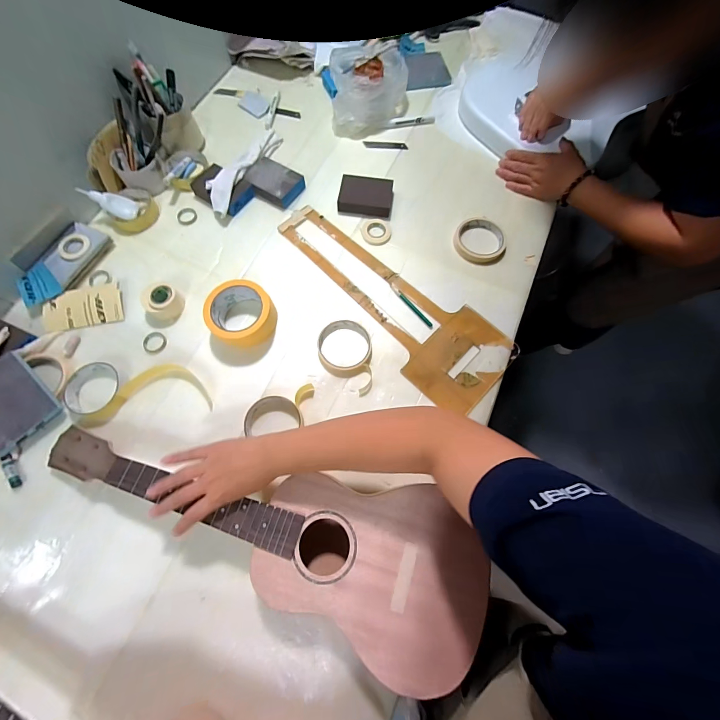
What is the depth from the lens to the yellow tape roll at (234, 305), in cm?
52.5
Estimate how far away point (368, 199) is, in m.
0.616
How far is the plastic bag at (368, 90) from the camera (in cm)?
67.5
